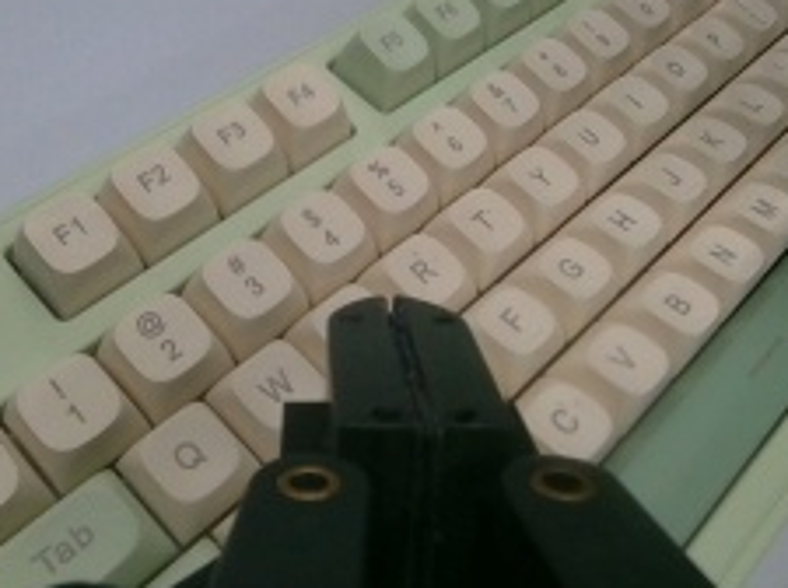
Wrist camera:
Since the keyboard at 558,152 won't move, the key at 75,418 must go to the right in the image to meet it.
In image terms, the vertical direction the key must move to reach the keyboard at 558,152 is up.
